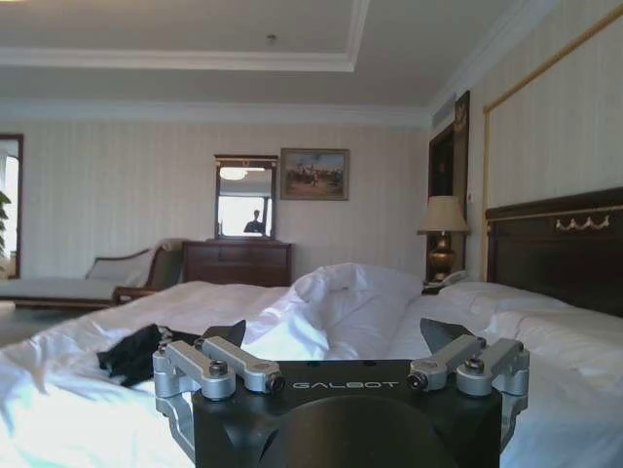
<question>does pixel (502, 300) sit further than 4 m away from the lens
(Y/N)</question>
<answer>N</answer>
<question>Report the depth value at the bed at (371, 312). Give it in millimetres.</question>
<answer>I'd say 1323 mm.</answer>
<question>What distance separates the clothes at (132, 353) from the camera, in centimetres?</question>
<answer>I'd say 101.9 cm.</answer>
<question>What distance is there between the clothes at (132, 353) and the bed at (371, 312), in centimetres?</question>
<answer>The distance is about 74.8 cm.</answer>
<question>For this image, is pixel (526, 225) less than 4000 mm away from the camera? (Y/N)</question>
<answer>Y</answer>
